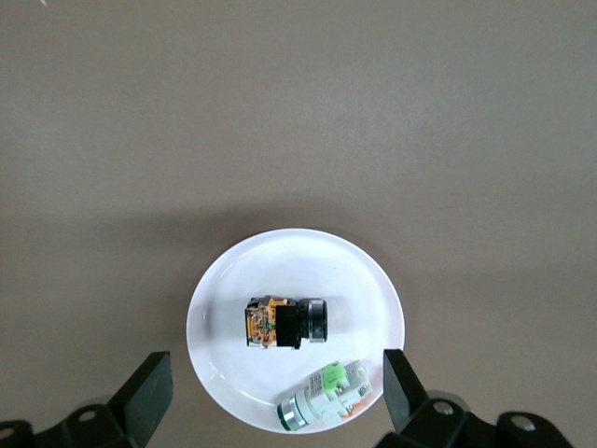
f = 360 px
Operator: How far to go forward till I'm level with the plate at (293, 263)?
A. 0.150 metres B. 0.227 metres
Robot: A.
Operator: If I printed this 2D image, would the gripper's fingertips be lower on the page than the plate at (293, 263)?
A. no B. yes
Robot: B.
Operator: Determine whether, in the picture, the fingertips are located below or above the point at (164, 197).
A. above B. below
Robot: B.
